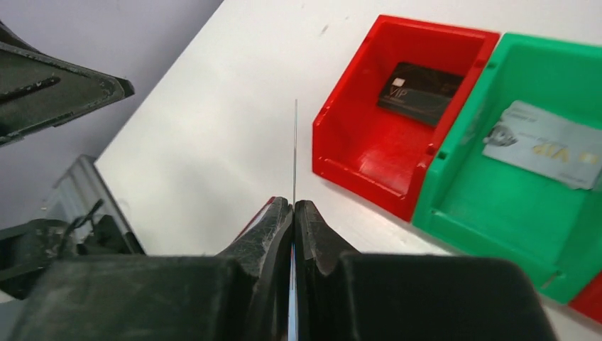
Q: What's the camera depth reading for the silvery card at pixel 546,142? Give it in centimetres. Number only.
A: 27.9
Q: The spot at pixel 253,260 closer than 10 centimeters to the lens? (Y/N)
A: Y.
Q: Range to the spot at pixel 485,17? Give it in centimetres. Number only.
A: 35.5
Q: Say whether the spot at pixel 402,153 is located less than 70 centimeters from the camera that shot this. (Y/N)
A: Y.
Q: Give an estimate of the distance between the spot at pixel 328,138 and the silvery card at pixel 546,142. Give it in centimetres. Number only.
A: 20.3
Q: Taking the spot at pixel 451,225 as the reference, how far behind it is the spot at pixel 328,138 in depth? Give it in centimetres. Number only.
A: 7.2
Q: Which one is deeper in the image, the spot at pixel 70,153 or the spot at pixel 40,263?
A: spot at pixel 70,153
